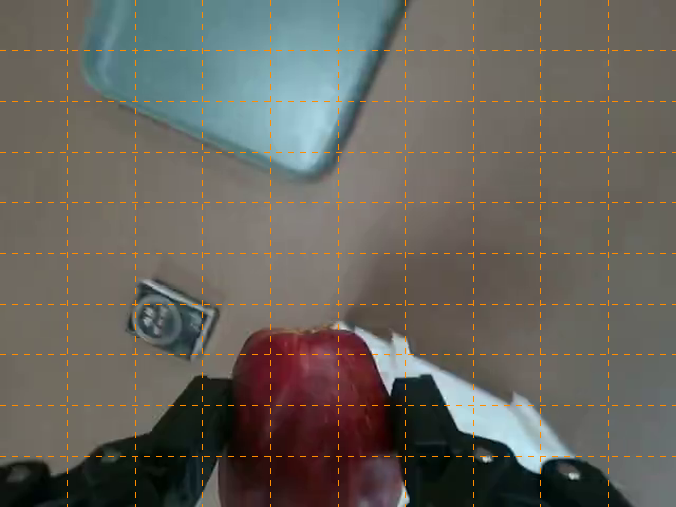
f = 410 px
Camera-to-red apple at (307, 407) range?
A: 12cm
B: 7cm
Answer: A
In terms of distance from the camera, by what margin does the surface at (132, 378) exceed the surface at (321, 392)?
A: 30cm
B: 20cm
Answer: A
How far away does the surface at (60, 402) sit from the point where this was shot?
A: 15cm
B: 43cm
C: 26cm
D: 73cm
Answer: B
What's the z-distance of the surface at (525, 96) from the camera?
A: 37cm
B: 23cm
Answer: A
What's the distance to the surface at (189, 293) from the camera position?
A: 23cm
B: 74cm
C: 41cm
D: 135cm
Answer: C
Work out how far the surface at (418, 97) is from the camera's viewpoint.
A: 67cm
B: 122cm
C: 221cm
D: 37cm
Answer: D
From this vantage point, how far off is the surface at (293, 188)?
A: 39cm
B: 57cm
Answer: A
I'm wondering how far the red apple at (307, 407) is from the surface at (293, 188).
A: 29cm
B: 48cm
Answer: A
